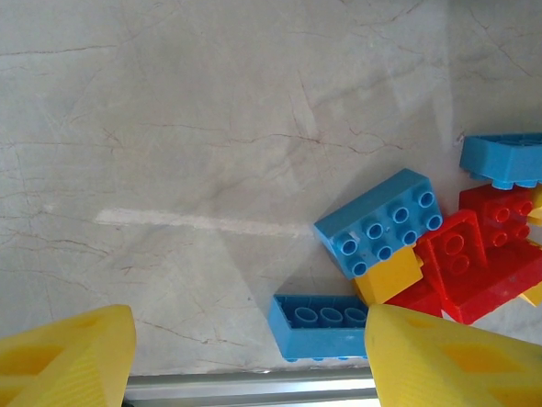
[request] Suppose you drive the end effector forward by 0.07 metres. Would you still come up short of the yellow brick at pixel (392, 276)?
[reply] Yes
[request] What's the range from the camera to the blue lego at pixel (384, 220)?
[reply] Approx. 0.191 metres
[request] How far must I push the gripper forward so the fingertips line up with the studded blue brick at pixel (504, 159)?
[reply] Approx. 0.104 metres
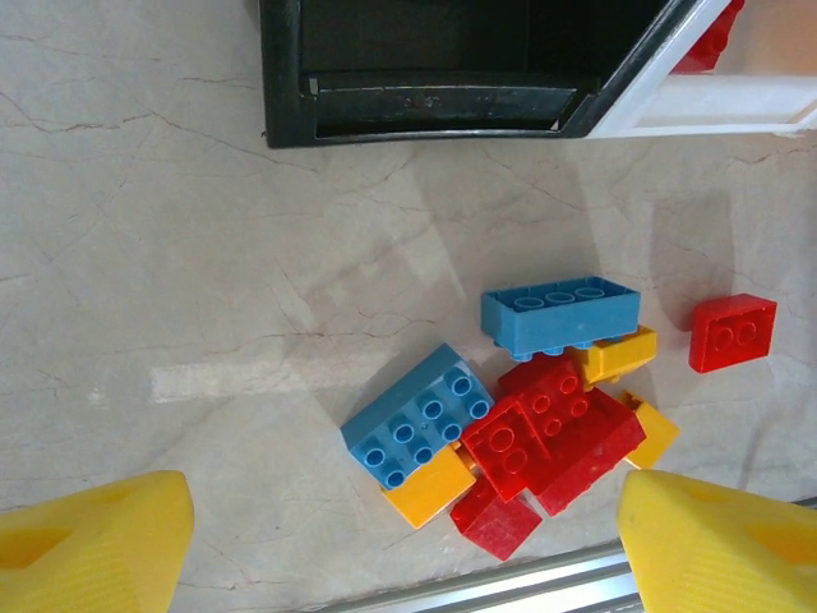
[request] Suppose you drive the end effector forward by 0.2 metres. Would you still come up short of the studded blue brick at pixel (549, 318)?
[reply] No
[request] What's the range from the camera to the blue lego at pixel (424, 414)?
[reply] Approx. 0.214 metres
